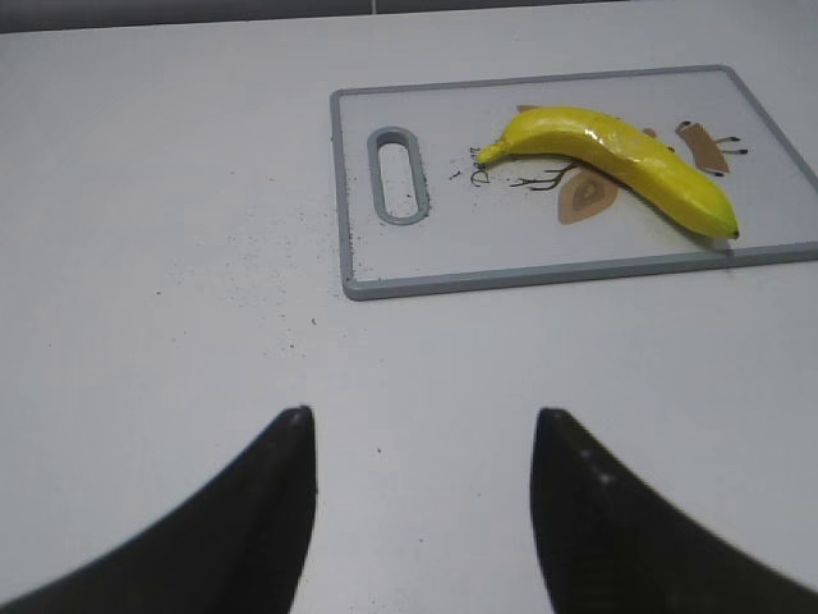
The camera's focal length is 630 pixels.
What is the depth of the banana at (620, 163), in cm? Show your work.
Physical span ≈ 16.2 cm
Opposite edges: (507, 127), (726, 197)
Apparent span = sqrt((726 - 507)^2 + (197 - 127)^2) = 230 px
Depth = focal length * physical span / apparent span = 630 * 16.2 / 230 = 44.4 cm
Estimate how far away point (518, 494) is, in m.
0.333
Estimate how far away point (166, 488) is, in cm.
33.9
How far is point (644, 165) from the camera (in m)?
0.447
